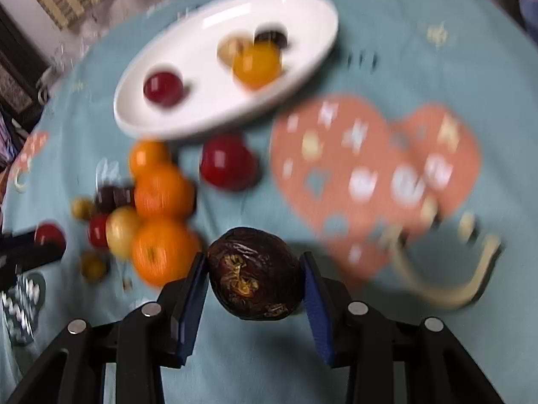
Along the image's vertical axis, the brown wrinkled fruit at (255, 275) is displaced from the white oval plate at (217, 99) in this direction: down.
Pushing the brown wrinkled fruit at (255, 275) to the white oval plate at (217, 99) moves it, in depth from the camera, farther
